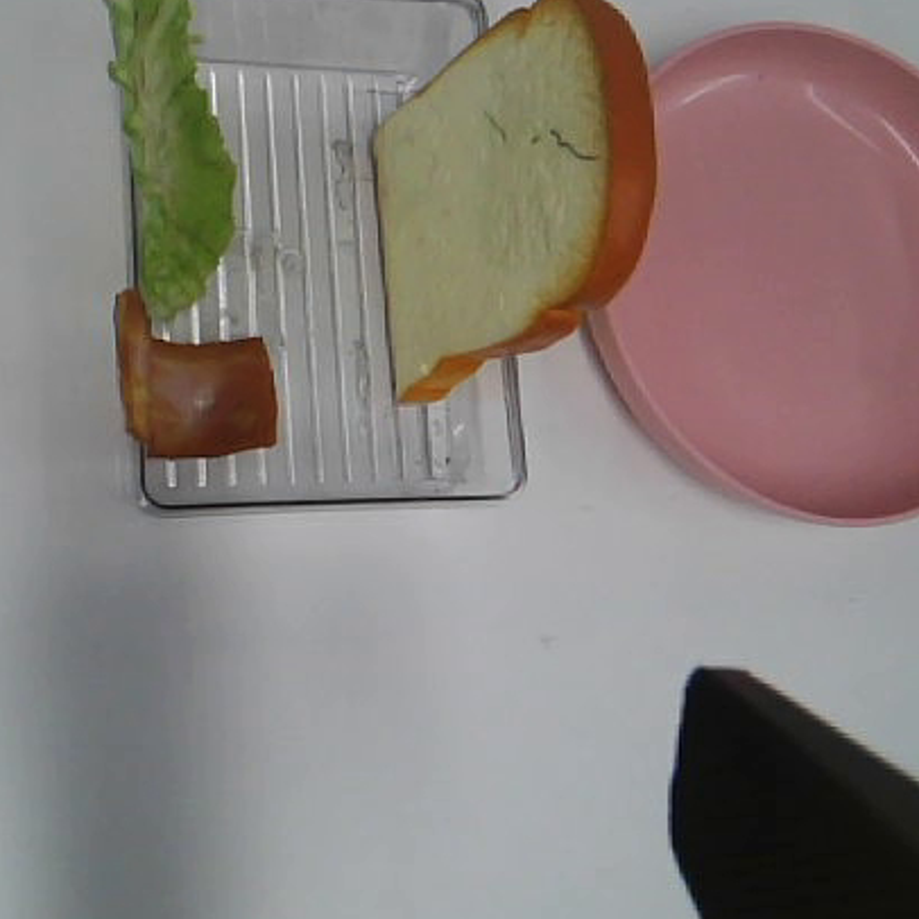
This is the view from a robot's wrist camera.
Going by the photo, to move the plate seen at 816,338 to where the lettuce leaf is, would you go right or left?
Options: right | left
left
As seen in the frame, should the lettuce leaf be carried up or down to reach the plate seen at 816,338?
Options: down | up
down
